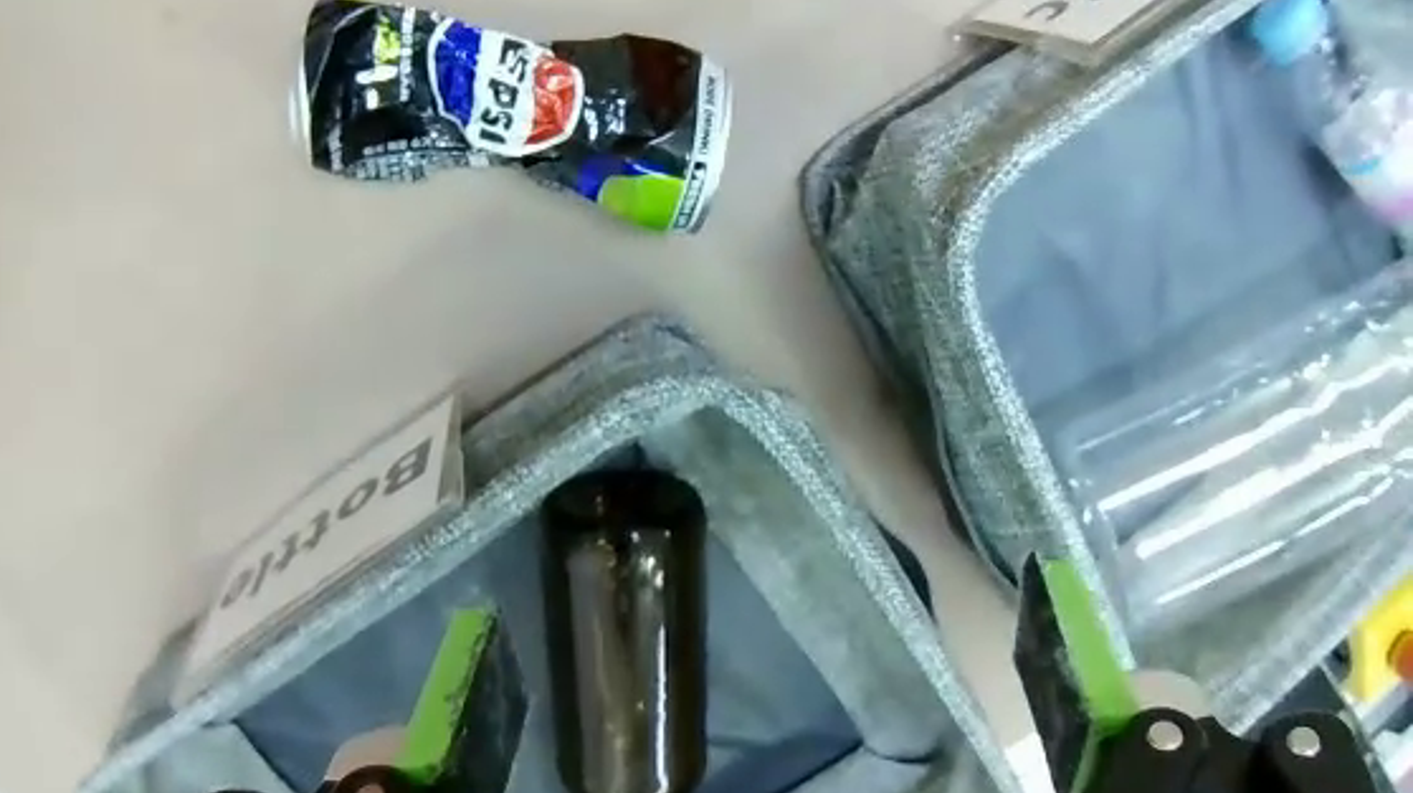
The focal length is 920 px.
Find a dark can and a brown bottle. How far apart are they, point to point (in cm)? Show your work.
Dark can: at (515, 112), depth ≈ 25.4 cm
Brown bottle: at (629, 680), depth ≈ 28.1 cm
Gap in the image plane ≈ 17.5 cm
Depth gap = 28.1 − 25.4 = 2.7 cm
Total distance = √(gap in the image plane² + depth gap²) = √(17.5² + 2.7²) = 17.7 cm
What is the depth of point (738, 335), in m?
0.315
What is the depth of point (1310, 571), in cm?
26.3
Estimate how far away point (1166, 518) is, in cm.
26.9
